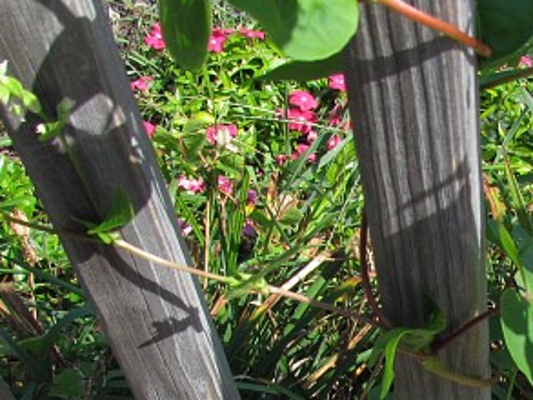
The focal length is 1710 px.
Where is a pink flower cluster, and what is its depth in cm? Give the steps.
Pixel: (308, 124)
Endpoints: (282, 162), (339, 75)
Apparent size = sqrt((339 - 282)^2 + (162 - 75)^2) = 104 px
Actual size: about 8.6 cm
Depth = focal length * actual size / apparent size = 1710 * 8.6 / 104 = 141.4 cm
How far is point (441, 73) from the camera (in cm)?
69.0
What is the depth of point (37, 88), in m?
0.735
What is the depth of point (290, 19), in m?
0.655
